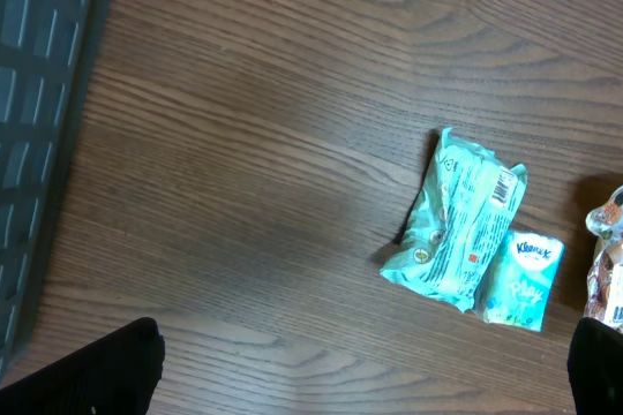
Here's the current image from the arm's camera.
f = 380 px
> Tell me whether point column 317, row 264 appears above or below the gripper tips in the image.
above
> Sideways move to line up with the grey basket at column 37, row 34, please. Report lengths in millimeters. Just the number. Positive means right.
-156
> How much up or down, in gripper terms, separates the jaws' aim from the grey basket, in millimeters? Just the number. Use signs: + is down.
-69
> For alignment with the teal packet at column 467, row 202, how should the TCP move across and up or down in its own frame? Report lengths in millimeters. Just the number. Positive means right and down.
88, 44
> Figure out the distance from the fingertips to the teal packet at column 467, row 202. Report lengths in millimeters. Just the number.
203
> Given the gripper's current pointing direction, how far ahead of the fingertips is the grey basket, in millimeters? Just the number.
136
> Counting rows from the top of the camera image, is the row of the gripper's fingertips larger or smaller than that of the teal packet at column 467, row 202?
larger
